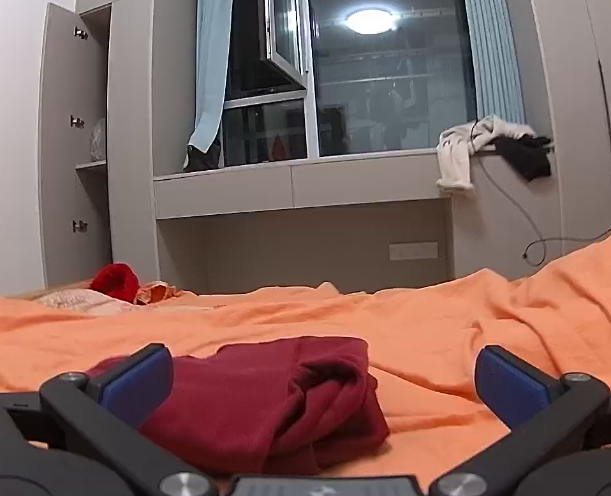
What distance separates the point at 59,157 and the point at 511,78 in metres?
2.482

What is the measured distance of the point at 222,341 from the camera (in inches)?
26.03

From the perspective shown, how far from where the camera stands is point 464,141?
1937mm

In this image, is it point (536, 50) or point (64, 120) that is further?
point (64, 120)

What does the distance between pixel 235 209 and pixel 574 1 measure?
191.0 centimetres

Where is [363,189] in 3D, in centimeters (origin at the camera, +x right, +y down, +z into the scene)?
(25.1, -25.7, 205.1)

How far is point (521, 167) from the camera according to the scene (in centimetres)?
185.0

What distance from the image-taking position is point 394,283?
8.476 feet

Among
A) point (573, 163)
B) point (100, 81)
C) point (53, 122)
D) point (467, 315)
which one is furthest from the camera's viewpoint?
point (100, 81)

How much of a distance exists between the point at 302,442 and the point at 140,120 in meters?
2.290

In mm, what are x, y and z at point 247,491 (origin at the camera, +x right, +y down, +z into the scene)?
(-8, 33, 57)

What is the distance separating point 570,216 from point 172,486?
2117 mm

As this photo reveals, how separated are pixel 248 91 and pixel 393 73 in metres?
0.914

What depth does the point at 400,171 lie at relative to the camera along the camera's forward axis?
2005mm

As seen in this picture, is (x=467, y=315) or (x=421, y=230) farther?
(x=421, y=230)

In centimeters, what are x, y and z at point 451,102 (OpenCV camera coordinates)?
(89.7, -89.3, 273.2)

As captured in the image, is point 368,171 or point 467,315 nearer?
point 467,315

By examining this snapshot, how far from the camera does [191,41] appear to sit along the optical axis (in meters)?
2.628

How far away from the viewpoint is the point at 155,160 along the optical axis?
2.300m

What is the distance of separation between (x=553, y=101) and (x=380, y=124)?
120.0 cm

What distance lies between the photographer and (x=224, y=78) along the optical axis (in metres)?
2.575

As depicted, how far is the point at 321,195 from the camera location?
6.884 ft

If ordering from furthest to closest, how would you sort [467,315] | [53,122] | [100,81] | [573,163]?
[100,81] → [53,122] → [573,163] → [467,315]
